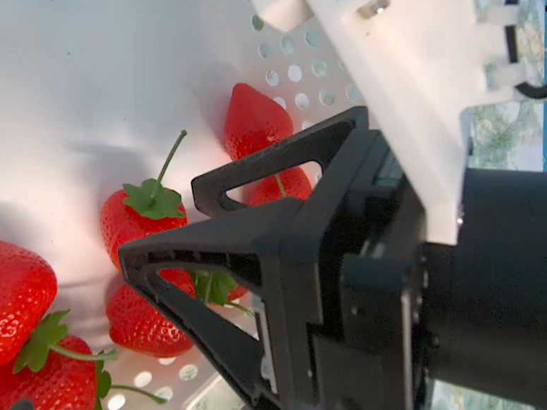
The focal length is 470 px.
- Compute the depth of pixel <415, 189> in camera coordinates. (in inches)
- 4.9 in
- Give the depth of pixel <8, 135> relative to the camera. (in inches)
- 7.2 in
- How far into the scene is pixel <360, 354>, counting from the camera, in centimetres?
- 11.6 cm
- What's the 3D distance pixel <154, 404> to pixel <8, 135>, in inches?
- 4.9 in
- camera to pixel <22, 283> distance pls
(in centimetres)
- 17.0 cm
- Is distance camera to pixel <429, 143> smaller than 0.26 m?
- yes
